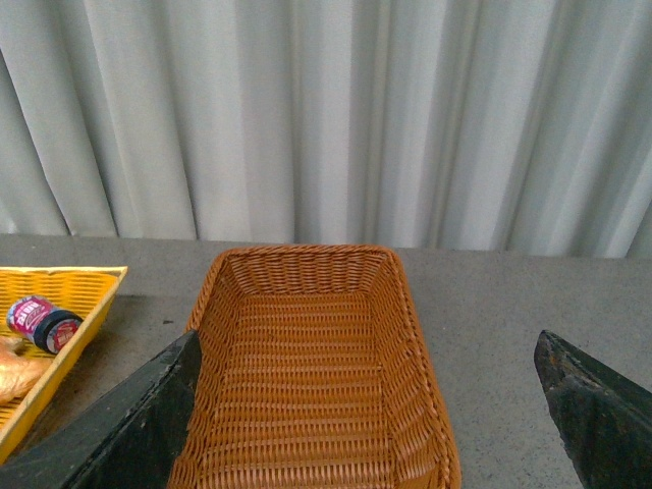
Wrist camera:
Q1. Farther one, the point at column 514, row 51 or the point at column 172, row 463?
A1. The point at column 514, row 51

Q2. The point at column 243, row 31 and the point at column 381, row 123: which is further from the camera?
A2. The point at column 381, row 123

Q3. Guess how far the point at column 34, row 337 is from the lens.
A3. 438 millimeters

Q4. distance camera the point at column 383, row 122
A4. 625 millimeters

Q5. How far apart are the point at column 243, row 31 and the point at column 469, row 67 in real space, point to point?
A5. 321 millimeters

